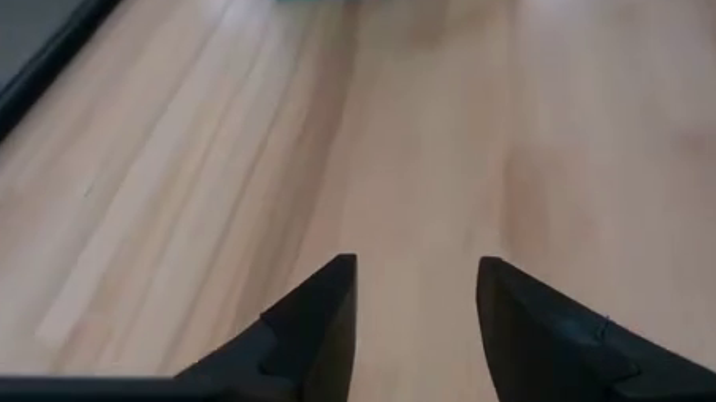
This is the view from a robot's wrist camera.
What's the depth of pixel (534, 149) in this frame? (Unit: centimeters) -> Depth: 30.4 cm.
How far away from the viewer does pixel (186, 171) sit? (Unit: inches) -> 13.8 in, roughly.
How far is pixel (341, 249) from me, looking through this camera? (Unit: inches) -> 11.3 in or so.
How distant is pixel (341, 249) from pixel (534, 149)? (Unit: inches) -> They're about 5.1 in apart.
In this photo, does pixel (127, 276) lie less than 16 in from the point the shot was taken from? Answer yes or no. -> Yes
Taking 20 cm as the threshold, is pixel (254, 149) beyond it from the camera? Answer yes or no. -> Yes
